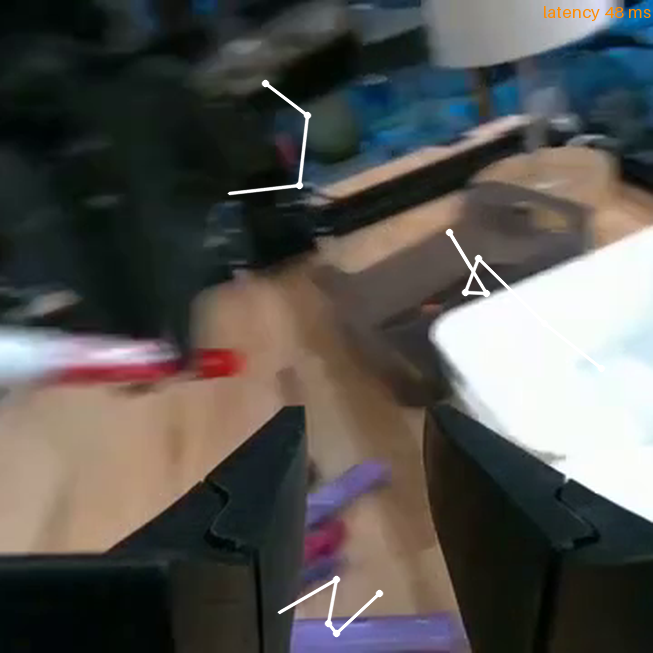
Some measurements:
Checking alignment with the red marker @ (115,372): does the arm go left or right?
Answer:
Should be left.
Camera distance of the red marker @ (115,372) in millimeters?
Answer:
It's 144mm away.
